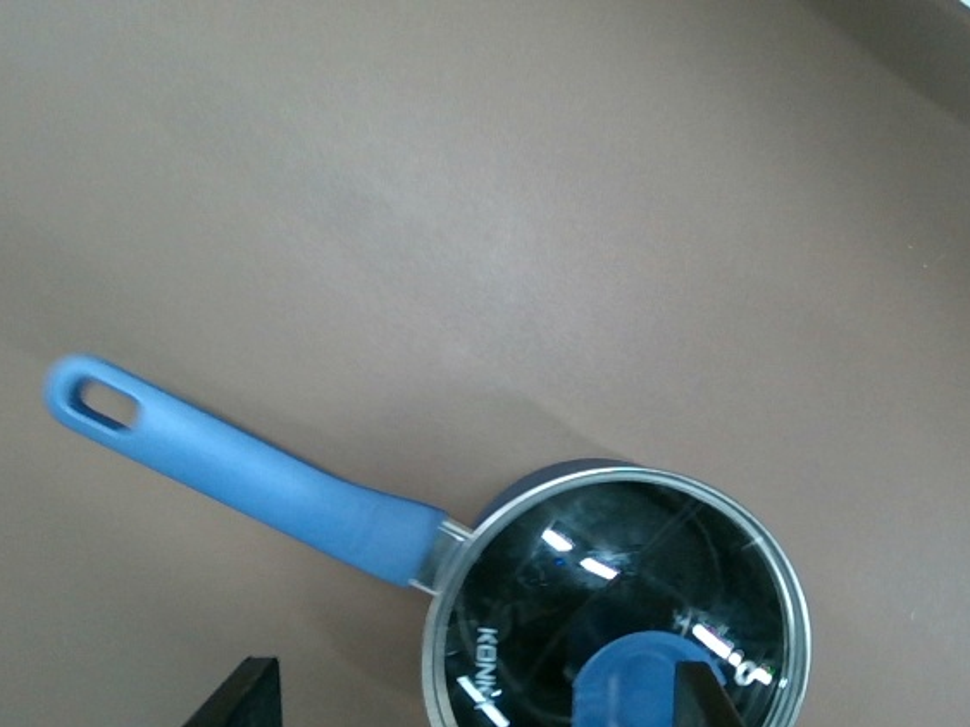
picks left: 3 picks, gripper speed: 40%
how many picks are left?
3 picks
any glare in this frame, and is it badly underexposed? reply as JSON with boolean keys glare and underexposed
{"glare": true, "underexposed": false}
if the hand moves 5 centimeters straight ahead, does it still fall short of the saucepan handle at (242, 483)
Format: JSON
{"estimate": true}
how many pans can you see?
There is one pan in view.
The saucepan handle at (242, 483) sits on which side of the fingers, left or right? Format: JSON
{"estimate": "left"}
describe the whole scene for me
A small saucepan with a blue handle and a glass lid sits on a plain brownish surface. Its handle points to the left, and the lid has a blue knob and reflects some bright lights. Two dark gripper tips show at the bottom edge, one of them in front of the lid.
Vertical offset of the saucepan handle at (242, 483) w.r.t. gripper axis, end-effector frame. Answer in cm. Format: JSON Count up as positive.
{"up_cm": 2.8}
